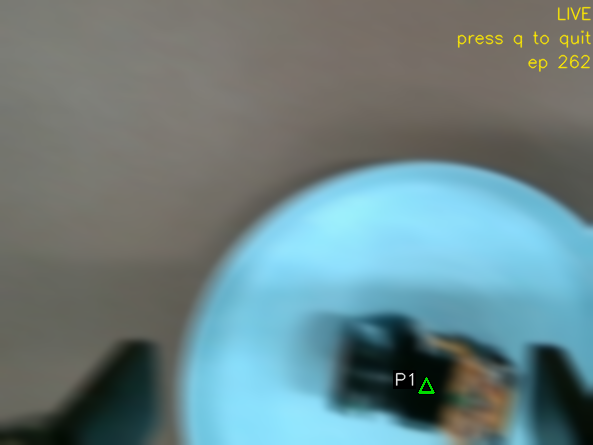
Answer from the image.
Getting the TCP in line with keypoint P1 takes twenty-seven millimetres right and thirty-five millimetres down.
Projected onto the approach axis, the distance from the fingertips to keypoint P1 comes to sixty-seven millimetres.
